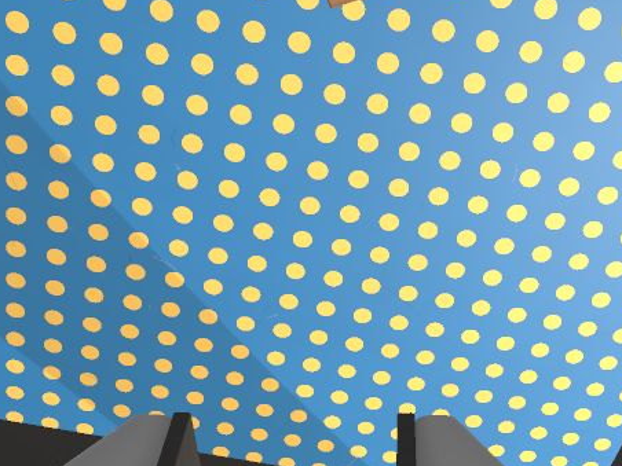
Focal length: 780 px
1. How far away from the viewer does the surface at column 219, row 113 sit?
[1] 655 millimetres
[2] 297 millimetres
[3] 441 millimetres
2
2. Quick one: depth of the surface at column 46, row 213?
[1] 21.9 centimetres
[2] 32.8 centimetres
2
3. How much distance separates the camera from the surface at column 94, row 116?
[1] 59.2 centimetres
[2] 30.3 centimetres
2
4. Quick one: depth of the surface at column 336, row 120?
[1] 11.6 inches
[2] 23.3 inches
1
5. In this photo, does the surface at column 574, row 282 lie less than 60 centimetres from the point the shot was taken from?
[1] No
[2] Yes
2
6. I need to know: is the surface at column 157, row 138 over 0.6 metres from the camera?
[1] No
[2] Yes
1
